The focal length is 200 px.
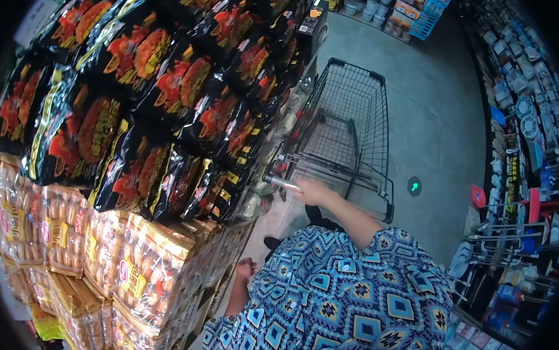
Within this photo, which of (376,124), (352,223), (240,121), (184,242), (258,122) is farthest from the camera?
(376,124)

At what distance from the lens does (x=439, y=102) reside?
1.500 meters

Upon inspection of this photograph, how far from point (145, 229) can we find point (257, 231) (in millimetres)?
1114

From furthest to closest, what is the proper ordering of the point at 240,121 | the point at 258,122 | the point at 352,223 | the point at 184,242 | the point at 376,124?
the point at 376,124, the point at 258,122, the point at 240,121, the point at 352,223, the point at 184,242

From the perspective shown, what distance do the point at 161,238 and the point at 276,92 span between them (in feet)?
2.024

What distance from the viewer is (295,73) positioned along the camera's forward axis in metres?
0.731

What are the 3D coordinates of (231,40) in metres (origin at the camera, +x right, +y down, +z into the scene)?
(-0.116, -0.332, 0.390)

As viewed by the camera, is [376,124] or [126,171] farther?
[376,124]

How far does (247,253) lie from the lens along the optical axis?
1367mm

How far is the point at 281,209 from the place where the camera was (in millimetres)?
1451

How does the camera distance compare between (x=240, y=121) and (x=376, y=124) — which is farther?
(x=376, y=124)

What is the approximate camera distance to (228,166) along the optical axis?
63.9 cm

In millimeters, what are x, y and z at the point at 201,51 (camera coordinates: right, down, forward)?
(-171, -275, 347)

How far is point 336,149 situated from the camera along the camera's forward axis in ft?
3.640

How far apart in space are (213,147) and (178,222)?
24.2cm

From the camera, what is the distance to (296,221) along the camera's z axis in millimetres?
1448

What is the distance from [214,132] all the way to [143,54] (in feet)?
0.906

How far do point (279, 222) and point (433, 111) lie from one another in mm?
1899

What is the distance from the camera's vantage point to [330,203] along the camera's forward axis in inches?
20.06

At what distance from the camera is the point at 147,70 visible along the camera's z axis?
0.266 m

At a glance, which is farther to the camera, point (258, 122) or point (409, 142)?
point (409, 142)

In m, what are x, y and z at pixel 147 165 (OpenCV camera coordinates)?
(-0.267, -0.020, 0.328)

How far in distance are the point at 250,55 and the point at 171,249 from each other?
542 millimetres
